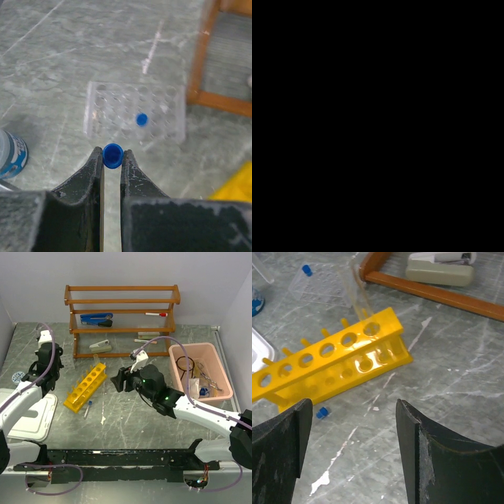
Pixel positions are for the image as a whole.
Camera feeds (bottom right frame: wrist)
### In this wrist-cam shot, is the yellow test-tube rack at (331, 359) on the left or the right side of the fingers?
left

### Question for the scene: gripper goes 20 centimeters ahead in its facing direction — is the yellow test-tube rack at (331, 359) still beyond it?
no

